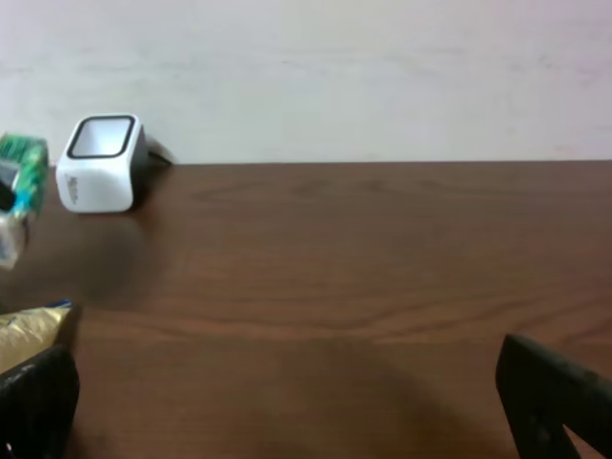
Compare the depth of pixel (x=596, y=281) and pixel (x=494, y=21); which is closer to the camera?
pixel (x=596, y=281)
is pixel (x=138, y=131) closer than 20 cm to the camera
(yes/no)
no
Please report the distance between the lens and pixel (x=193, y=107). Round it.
about 56 cm
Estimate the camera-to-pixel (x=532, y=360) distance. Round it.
about 9 cm
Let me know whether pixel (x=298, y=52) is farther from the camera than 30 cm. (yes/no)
yes
